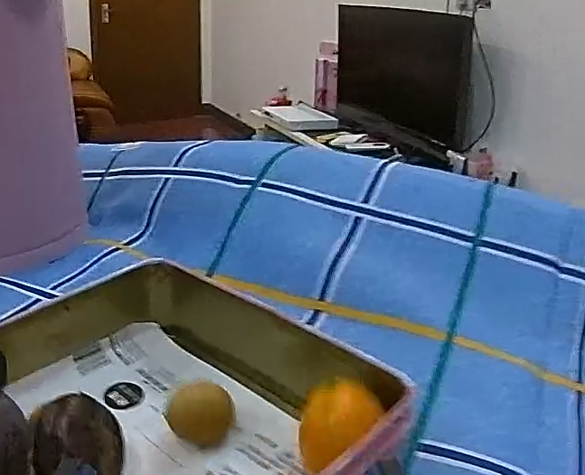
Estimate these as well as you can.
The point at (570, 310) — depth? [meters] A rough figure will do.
Roughly 0.30 m.
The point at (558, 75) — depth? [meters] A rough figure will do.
Roughly 1.42 m.
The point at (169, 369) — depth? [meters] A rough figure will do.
Roughly 0.26 m.
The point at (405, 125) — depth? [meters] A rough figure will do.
Roughly 1.92 m.
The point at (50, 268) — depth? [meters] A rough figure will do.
Roughly 0.35 m.
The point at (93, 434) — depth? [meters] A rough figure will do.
Roughly 0.17 m.
